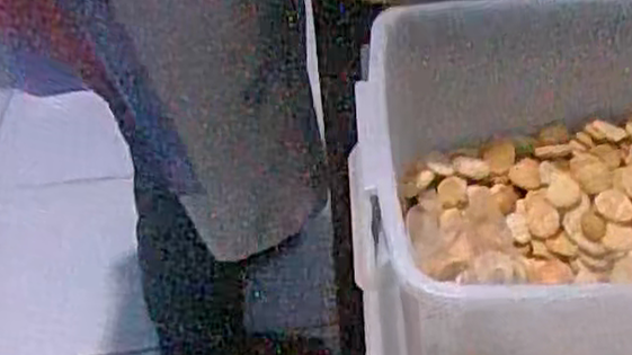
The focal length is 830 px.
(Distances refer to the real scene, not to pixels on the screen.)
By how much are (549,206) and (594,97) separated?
0.128m

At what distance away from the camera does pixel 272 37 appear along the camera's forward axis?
32.88 inches

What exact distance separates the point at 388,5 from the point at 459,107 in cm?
15.2

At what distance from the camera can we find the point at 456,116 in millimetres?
839

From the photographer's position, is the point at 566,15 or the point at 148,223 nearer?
the point at 566,15

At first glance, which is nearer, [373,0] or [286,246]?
[373,0]

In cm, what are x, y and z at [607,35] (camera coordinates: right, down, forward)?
(27.8, -13.6, 76.0)

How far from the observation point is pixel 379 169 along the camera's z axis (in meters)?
0.741

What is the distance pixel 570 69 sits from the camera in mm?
792

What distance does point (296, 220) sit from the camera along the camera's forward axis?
1068 mm

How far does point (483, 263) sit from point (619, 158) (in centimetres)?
27.8

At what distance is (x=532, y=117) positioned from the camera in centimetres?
82.6

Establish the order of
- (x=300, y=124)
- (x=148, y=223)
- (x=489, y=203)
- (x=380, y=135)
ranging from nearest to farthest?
(x=380, y=135) → (x=489, y=203) → (x=300, y=124) → (x=148, y=223)

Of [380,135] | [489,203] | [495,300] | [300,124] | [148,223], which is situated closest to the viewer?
[495,300]

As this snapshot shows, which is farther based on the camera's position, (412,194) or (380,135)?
(412,194)

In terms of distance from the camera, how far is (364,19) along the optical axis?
75.9 centimetres

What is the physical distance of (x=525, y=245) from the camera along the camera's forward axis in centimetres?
77.3

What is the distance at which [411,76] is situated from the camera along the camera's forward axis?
0.799m

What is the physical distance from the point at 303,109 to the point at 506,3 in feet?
0.909

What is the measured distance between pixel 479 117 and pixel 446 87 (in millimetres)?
56

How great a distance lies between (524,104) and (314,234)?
1.202 feet

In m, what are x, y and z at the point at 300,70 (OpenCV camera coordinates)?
(-0.015, -0.110, 0.863)

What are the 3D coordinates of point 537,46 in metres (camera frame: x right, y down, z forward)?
(0.211, -0.125, 0.770)
